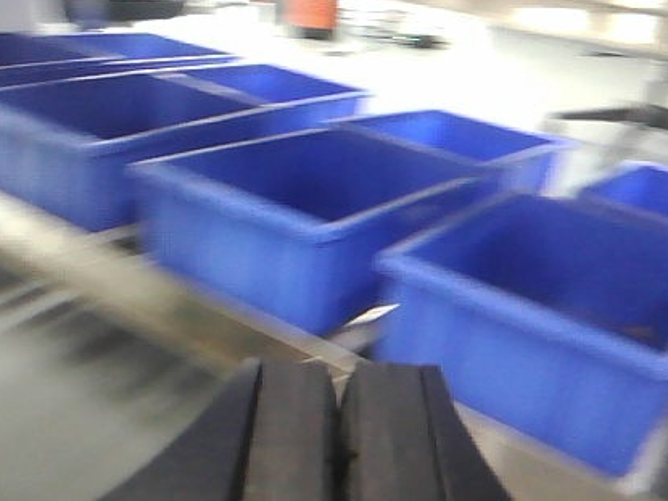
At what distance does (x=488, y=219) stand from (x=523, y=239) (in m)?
0.083

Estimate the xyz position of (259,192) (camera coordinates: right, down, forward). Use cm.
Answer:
(-12.7, -9.9, 135.7)

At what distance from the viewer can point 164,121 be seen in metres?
1.644

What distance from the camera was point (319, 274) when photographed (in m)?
1.049

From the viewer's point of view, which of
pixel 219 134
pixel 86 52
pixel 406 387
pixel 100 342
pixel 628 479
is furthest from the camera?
pixel 86 52

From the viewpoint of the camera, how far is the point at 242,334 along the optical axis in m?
1.108

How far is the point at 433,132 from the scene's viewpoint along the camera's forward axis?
1.674m

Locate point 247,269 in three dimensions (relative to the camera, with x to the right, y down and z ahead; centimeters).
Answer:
(-12.3, 2.7, 111.8)

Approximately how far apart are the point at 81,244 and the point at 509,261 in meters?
0.676

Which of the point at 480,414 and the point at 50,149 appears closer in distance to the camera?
the point at 480,414

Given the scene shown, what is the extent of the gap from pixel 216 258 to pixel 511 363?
1.526 feet

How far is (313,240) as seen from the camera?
40.55 inches

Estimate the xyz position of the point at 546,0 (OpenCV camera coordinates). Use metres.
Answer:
(0.186, -0.219, 0.704)

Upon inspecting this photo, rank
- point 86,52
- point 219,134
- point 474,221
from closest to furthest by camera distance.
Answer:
point 474,221 → point 219,134 → point 86,52

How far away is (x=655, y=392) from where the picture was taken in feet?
2.608

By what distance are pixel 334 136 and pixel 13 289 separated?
2.837ft

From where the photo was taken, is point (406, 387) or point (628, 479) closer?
point (406, 387)

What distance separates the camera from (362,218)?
1.078 metres

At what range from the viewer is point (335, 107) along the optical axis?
1.676 metres

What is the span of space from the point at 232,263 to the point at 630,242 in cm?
56.6

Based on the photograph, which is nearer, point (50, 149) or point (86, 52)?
point (50, 149)

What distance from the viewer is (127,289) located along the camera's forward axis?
1223 mm

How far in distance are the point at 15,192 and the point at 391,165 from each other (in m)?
0.649
